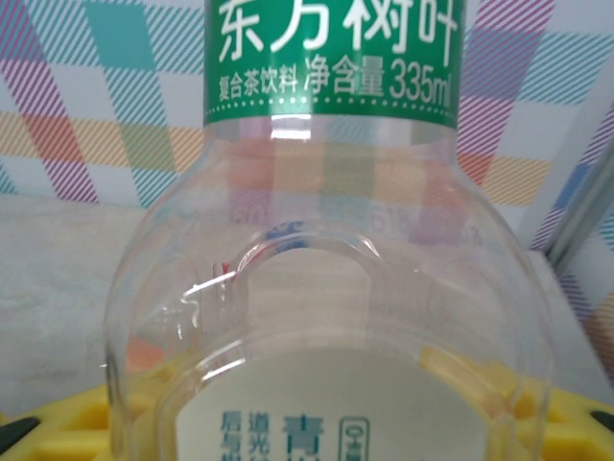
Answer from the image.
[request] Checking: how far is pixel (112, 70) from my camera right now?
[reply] 57.0 centimeters
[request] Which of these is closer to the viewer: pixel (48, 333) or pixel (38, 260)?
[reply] pixel (48, 333)
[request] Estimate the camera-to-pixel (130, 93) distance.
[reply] 59.0 centimeters
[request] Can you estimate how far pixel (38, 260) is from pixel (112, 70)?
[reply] 32.4 centimeters
